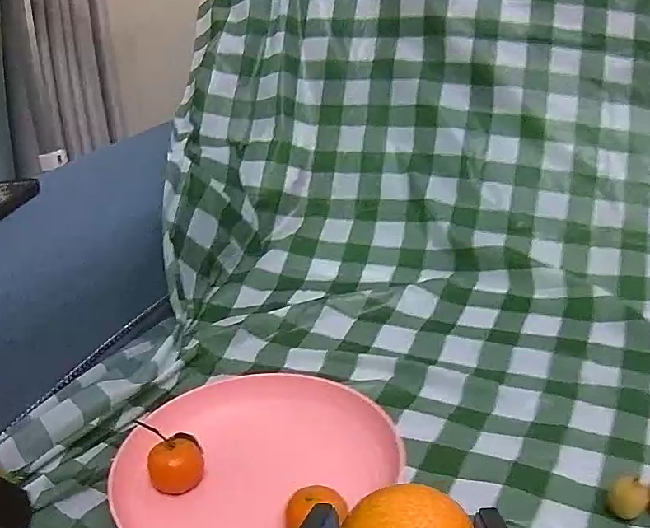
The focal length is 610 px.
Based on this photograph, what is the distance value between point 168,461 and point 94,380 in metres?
0.145

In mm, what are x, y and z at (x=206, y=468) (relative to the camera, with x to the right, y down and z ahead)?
(-85, 139, 407)

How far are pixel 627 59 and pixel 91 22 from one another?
0.930 meters

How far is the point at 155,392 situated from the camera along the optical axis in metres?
0.490

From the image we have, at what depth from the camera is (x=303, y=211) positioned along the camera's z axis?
72.5 centimetres

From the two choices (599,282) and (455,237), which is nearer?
(599,282)

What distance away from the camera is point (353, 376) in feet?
1.666

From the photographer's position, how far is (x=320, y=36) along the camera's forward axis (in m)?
0.742

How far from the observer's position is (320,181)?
2.399 ft

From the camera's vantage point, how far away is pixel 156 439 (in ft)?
1.394

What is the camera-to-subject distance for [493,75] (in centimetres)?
66.5

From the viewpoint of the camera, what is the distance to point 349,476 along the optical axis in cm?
38.6

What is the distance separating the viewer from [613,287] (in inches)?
21.92

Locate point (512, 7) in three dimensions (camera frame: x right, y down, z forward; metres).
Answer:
(0.206, -0.310, 0.657)

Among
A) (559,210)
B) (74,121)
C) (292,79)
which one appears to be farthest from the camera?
(74,121)

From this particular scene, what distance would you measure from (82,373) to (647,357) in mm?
487

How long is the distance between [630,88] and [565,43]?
0.295 feet

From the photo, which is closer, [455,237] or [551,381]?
[551,381]

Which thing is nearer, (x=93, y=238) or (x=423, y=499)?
(x=423, y=499)

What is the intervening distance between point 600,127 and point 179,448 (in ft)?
1.762

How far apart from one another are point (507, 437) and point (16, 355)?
376 millimetres

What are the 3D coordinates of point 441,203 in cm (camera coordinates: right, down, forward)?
(12.6, -6.9, 66.9)

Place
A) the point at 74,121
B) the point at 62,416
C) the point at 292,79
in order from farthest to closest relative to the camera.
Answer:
the point at 74,121, the point at 292,79, the point at 62,416
